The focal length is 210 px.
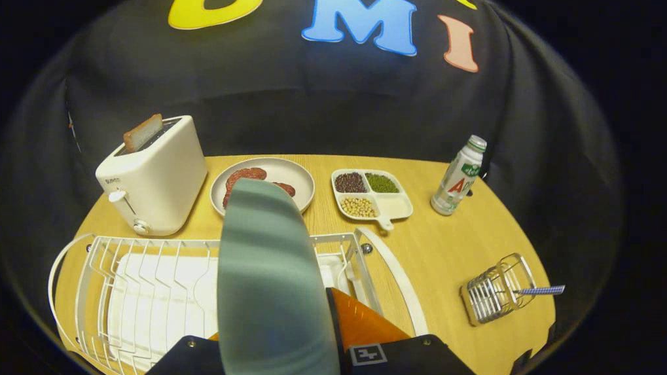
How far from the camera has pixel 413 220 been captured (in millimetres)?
385

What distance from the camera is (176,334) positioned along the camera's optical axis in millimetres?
141

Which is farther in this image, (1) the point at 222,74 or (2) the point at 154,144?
(1) the point at 222,74

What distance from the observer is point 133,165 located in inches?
7.30

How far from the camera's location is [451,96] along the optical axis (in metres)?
0.64

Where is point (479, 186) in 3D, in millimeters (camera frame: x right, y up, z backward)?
(437, 15, -534)

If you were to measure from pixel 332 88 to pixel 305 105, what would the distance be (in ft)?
0.32

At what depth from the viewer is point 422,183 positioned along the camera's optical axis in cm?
49.9

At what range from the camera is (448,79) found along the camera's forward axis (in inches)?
23.62

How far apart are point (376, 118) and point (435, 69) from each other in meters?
0.33

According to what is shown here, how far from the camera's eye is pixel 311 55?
471 mm

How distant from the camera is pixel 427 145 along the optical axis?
746 millimetres

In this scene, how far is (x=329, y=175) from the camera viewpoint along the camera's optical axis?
47.2cm

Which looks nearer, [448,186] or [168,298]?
[168,298]

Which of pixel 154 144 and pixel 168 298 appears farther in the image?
pixel 154 144

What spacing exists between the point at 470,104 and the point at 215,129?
921 millimetres

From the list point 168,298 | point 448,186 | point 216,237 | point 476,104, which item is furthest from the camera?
point 476,104

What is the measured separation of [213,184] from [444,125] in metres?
0.78

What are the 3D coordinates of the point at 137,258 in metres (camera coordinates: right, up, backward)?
(-0.304, -0.118, -0.210)

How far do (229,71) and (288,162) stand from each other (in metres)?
0.34

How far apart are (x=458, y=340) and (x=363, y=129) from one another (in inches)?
25.71

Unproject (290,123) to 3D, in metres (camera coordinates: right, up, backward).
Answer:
(-0.116, 0.212, -0.579)

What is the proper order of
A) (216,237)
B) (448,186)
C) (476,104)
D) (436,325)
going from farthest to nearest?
(476,104) > (448,186) > (216,237) > (436,325)
